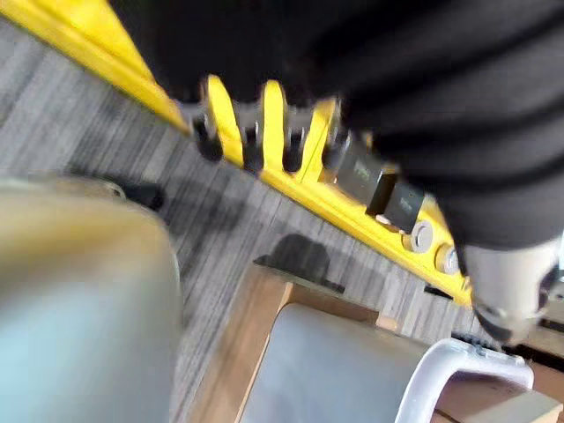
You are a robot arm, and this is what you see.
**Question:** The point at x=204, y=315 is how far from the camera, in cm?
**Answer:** 59.7 centimeters

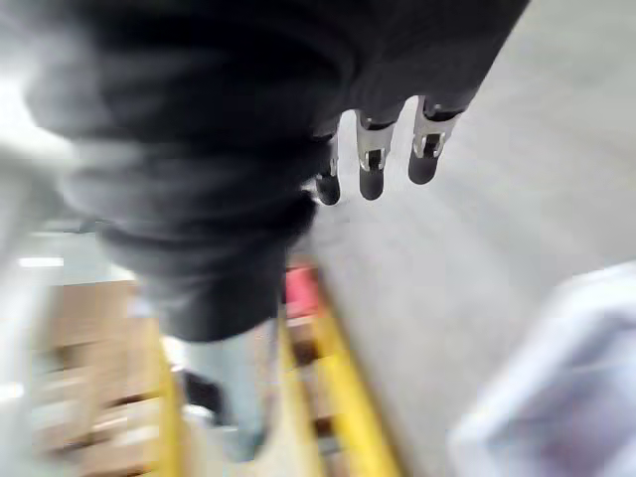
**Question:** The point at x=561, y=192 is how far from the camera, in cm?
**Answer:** 65.2 centimeters

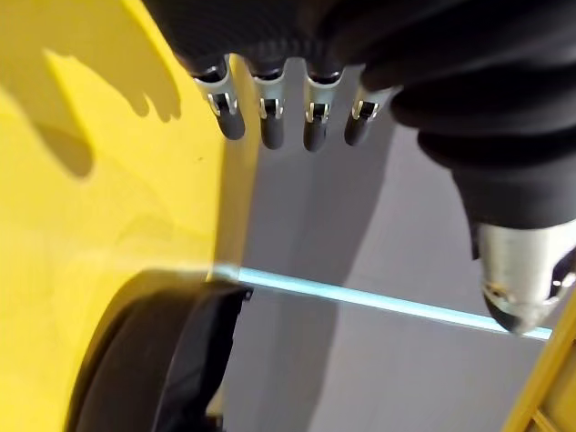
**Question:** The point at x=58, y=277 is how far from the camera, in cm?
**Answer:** 14.6 centimeters

